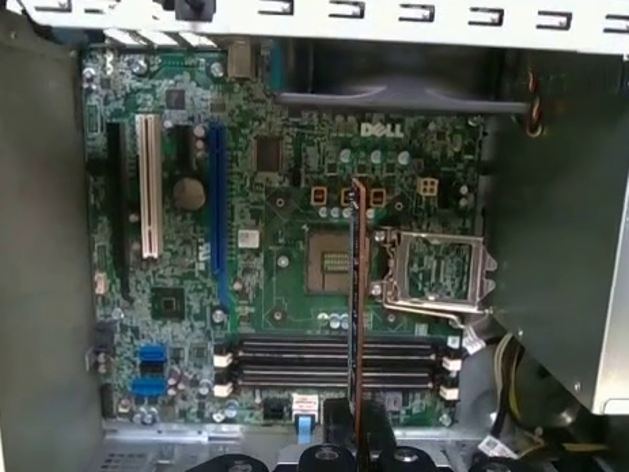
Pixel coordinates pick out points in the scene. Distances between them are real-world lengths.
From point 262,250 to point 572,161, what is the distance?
18.8cm

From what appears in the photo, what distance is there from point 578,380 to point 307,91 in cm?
16.7

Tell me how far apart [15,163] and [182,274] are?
122mm

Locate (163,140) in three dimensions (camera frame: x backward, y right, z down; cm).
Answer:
(-32.9, -9.2, -5.8)

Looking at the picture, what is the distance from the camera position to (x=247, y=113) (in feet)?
1.082

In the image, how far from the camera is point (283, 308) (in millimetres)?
354

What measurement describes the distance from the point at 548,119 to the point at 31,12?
0.741ft

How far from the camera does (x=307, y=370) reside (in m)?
0.358

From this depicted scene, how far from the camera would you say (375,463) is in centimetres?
11.5

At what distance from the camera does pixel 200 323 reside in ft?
1.163

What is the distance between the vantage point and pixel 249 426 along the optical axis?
381 millimetres

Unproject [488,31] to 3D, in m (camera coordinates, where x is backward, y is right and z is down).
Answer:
(-0.171, 0.055, -0.065)

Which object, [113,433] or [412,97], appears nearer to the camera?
[412,97]

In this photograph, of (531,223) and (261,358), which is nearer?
(531,223)

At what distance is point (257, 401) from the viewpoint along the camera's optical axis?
357 mm

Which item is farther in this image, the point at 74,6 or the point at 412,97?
the point at 412,97

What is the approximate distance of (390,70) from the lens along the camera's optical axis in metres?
0.190

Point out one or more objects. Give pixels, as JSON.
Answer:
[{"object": "ram", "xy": [355, 272]}]
